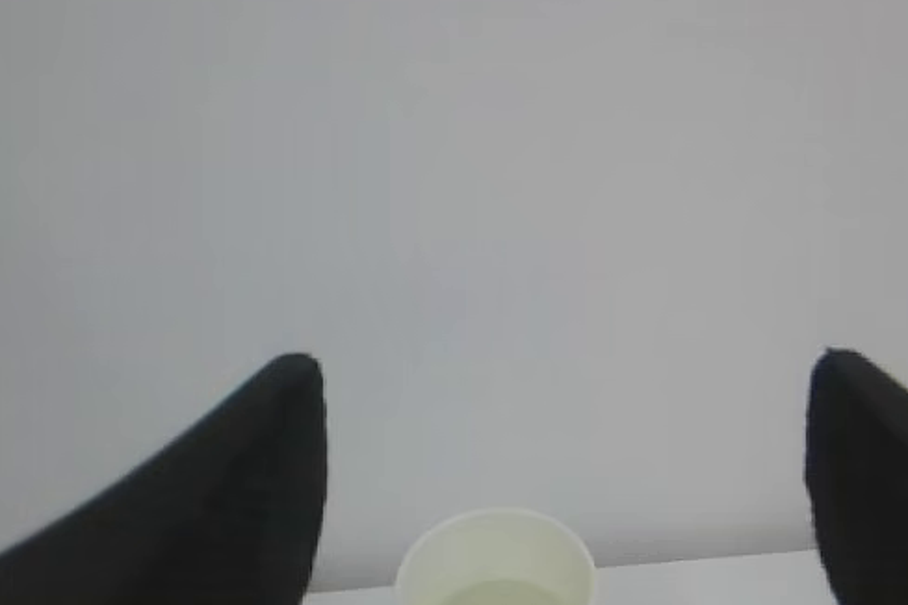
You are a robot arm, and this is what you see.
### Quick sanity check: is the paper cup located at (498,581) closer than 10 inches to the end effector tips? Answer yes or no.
No.

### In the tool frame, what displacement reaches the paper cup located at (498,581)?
1.1 inches to the left, 10.3 inches down, 9.3 inches forward.

